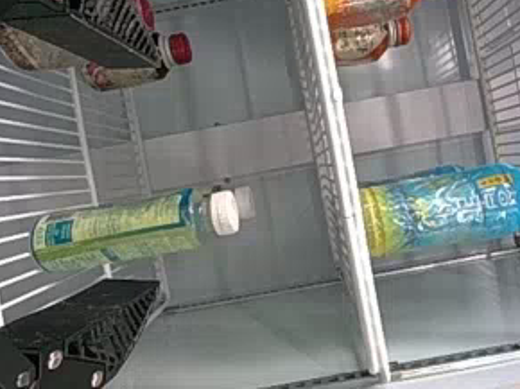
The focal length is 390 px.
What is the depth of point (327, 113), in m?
0.286
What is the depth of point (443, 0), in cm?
63.6
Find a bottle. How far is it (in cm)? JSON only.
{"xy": [477, 205], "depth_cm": 33.1}
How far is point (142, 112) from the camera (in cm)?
63.6
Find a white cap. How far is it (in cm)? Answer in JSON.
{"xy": [225, 210], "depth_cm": 34.8}
